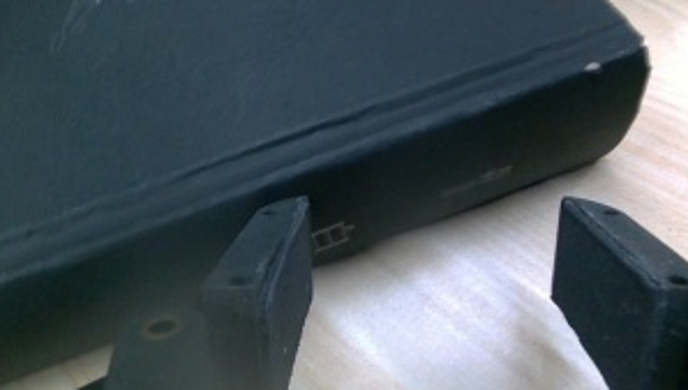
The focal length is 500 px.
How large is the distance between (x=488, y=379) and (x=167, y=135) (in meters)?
0.092

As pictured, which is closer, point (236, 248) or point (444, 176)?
point (236, 248)

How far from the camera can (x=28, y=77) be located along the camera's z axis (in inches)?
5.09

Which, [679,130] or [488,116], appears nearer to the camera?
[488,116]

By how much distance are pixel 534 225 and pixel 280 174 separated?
0.233ft

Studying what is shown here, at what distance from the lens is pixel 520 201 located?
0.134m

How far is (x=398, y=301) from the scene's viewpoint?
0.410ft

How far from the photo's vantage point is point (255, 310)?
0.066m

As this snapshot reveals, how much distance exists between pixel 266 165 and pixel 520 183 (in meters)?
0.068

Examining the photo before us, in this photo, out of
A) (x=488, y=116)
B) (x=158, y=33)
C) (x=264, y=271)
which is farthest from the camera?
(x=158, y=33)

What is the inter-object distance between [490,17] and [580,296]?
6.3cm

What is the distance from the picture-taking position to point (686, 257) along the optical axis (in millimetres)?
119

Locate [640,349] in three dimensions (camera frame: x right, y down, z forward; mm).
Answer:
(42, 22, 67)

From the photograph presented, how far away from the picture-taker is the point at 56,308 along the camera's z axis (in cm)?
11.2

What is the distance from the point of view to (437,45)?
11.9cm

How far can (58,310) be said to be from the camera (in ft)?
0.371

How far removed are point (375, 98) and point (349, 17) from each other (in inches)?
1.05

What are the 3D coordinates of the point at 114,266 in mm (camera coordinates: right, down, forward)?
(-48, 15, 109)

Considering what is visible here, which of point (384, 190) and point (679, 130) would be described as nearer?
point (384, 190)

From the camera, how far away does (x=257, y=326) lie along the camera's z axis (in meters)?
0.067

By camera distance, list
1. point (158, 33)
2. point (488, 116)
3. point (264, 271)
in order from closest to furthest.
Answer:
1. point (264, 271)
2. point (488, 116)
3. point (158, 33)

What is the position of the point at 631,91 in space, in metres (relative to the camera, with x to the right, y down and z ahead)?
(0.071, -0.026, 0.118)

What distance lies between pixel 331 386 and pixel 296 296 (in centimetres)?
4.3
